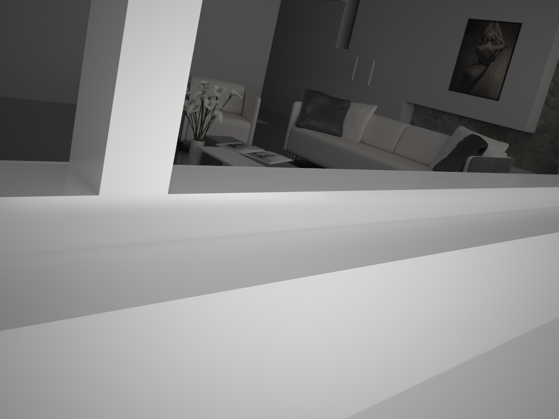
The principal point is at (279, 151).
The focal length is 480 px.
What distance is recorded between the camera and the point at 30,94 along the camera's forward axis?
5659 mm

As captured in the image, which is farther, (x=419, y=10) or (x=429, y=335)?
(x=419, y=10)

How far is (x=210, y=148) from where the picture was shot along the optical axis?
374 cm

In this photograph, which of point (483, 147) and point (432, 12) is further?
point (432, 12)

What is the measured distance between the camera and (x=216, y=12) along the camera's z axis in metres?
6.86

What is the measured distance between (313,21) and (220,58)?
2.59 meters

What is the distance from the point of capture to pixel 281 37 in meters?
9.61

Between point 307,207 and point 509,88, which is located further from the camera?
point 509,88

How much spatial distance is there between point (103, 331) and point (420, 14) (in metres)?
7.13

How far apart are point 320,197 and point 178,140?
4673mm

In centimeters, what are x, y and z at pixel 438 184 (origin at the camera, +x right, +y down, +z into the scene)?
(33, 7, 99)

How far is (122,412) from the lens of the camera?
40.0 inches

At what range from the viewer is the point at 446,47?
6.83 meters

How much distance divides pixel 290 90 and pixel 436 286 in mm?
7793

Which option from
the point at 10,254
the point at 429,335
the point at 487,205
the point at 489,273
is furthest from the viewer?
the point at 489,273

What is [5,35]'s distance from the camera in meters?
5.34

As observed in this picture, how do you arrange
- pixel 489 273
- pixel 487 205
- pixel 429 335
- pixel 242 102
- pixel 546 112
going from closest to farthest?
pixel 487 205 → pixel 429 335 → pixel 489 273 → pixel 242 102 → pixel 546 112

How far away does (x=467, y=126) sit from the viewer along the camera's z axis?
684 cm

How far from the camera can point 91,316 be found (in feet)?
2.97

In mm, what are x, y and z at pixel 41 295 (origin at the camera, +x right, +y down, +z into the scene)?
(-205, 124, 414)

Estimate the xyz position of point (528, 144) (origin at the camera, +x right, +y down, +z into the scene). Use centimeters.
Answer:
(321, -10, 620)

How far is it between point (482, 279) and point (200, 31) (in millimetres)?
5641

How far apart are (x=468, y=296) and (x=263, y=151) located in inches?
91.9
